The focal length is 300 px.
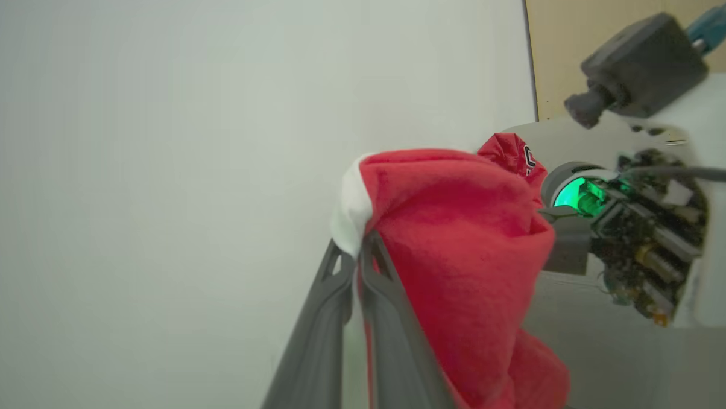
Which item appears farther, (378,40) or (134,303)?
(378,40)

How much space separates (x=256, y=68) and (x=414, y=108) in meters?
0.47

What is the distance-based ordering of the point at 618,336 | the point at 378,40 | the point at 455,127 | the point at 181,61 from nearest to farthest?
1. the point at 618,336
2. the point at 181,61
3. the point at 378,40
4. the point at 455,127

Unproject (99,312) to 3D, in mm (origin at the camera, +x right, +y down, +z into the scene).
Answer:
(-378, 156, 413)

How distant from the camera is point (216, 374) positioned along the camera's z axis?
1.744 ft

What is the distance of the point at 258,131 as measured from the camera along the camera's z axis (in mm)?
557

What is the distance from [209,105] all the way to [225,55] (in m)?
0.10

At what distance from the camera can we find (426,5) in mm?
870

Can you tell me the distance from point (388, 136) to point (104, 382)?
731mm

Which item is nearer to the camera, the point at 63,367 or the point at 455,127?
the point at 63,367

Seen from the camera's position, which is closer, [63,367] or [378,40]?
[63,367]

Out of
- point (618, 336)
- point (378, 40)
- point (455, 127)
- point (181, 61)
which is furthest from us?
point (455, 127)

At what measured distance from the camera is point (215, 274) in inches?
20.54

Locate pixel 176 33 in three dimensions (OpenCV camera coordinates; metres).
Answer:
(-0.298, -0.273, 0.454)

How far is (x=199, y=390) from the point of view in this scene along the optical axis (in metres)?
0.51

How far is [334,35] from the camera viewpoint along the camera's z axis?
2.161ft

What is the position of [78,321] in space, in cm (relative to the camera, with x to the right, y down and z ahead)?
(-39.7, 16.4, 39.6)

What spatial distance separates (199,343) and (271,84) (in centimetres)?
48.9

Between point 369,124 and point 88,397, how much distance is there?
718 mm

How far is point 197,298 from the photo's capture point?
50.3 cm

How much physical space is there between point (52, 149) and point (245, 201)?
271 mm

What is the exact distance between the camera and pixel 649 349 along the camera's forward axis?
1.156ft

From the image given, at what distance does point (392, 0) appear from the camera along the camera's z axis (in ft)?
2.52
